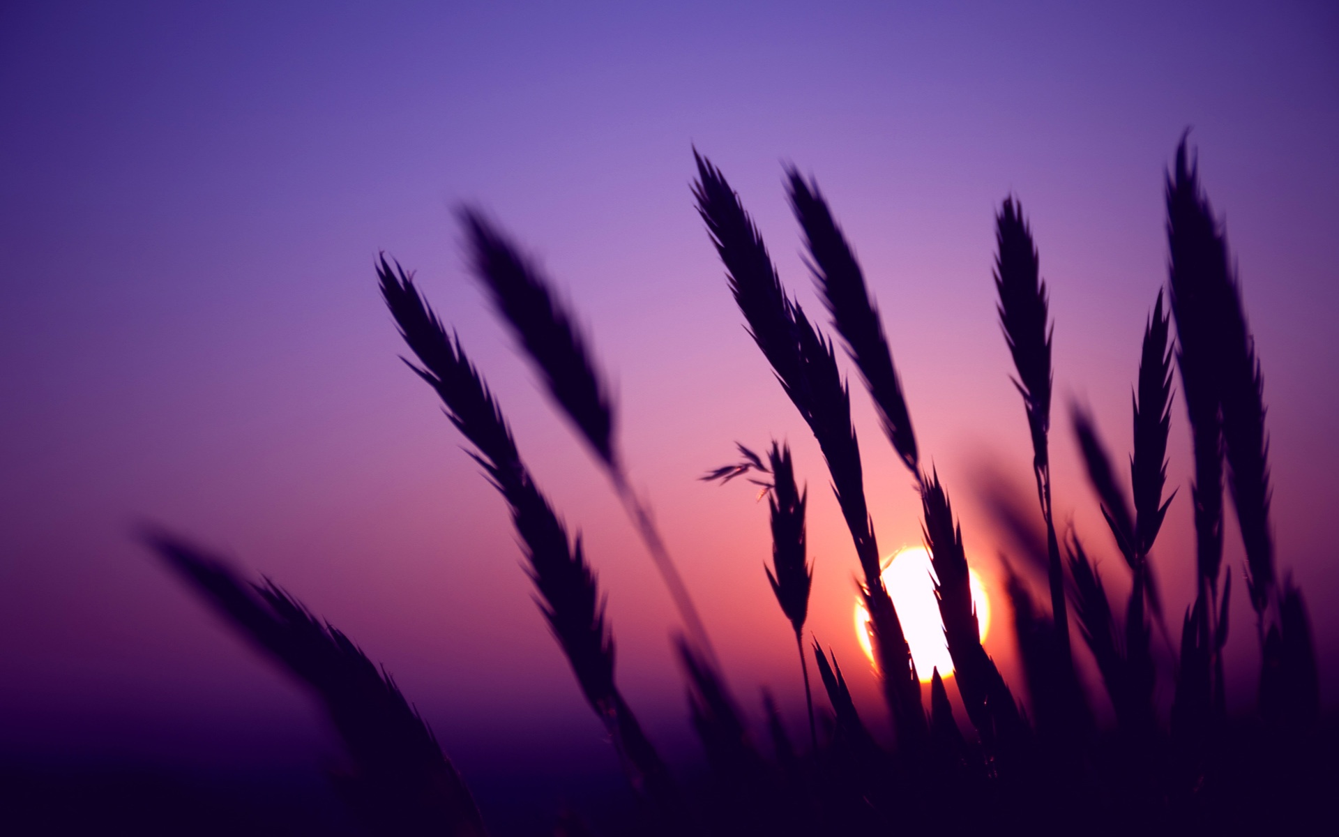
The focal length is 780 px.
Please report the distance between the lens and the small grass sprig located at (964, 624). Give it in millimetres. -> 174 mm
